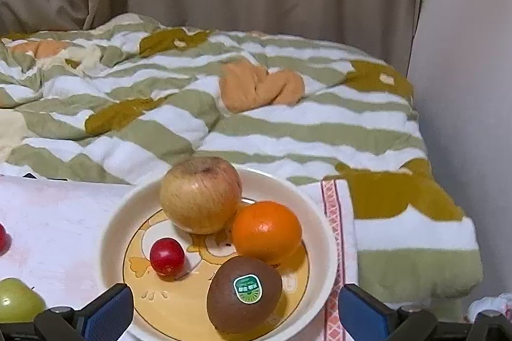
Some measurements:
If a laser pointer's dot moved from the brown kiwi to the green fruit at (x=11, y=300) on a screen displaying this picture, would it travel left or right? left
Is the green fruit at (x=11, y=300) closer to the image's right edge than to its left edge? no
